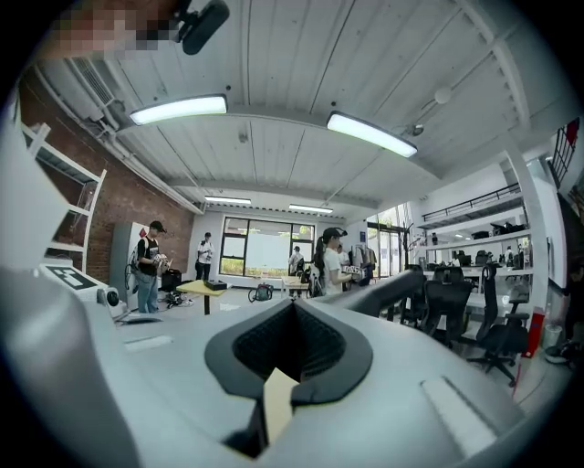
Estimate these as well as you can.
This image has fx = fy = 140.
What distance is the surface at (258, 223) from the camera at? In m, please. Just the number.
4.3
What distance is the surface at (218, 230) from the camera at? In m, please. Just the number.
4.0
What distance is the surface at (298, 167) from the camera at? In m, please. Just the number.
2.1
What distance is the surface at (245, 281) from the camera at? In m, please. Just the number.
4.0
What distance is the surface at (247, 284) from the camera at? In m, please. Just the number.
4.0
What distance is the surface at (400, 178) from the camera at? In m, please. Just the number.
2.0
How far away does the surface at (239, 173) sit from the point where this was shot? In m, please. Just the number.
2.3
